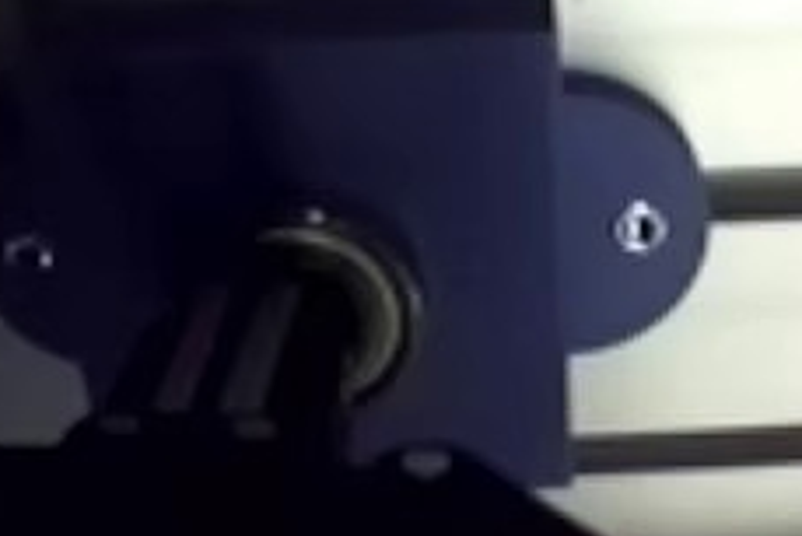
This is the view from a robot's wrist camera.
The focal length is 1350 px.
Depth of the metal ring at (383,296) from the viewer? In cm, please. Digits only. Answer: 18.1
